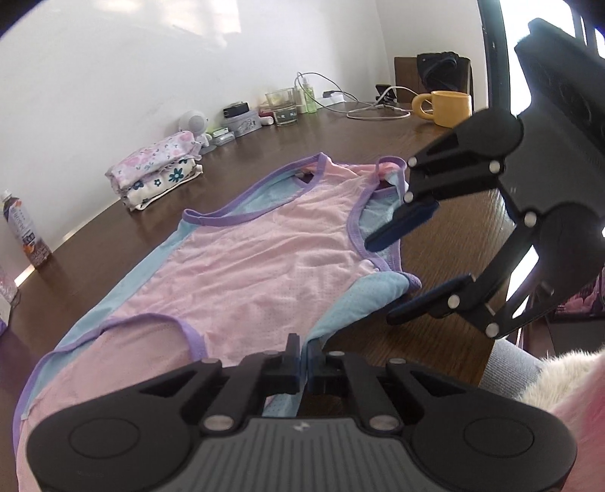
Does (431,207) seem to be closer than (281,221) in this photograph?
Yes

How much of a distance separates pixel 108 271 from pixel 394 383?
1.300 ft

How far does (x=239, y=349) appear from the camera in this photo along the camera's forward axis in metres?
0.19

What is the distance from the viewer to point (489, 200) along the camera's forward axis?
272 mm

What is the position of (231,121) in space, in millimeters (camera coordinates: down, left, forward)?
(-454, 214, 731)

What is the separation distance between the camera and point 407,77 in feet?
3.51

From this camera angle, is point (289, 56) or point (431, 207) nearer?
point (431, 207)

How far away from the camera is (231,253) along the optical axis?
0.28 meters

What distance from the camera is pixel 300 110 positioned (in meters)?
0.83

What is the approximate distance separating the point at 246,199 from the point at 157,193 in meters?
0.26

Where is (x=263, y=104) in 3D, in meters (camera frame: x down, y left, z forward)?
(-0.575, 0.134, 0.825)

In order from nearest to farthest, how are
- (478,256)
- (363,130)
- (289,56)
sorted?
(478,256), (363,130), (289,56)

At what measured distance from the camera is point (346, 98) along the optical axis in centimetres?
91.5

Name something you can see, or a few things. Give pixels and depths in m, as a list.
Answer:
- garment [265,261]: 0.261 m

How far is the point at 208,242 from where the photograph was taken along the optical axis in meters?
0.31

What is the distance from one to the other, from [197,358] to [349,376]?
5.14 inches

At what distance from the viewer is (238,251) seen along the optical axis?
28.0cm

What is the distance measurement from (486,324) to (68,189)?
32.06 inches
